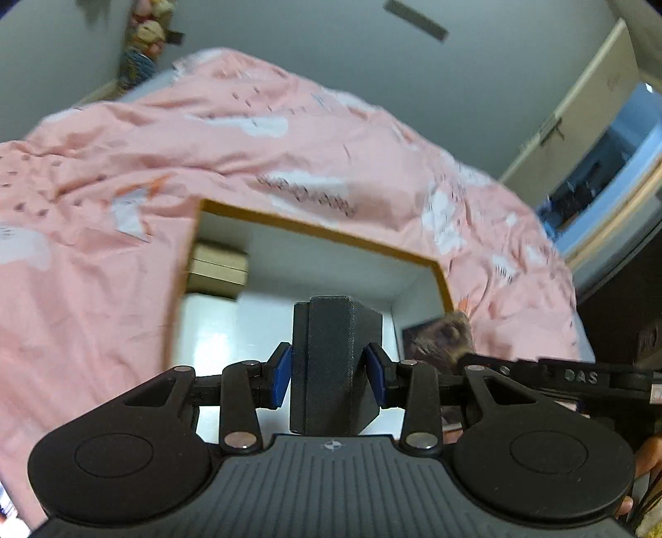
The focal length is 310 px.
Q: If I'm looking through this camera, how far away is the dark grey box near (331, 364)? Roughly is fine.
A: 13 centimeters.
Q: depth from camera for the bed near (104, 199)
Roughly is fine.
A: 32 centimeters.
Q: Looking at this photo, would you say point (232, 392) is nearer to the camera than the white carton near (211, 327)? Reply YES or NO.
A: YES.
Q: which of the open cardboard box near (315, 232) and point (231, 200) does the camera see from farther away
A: Point (231, 200).
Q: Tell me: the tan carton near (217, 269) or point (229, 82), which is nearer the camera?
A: The tan carton near (217, 269).
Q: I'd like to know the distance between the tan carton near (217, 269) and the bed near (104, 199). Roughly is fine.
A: 21 centimeters.
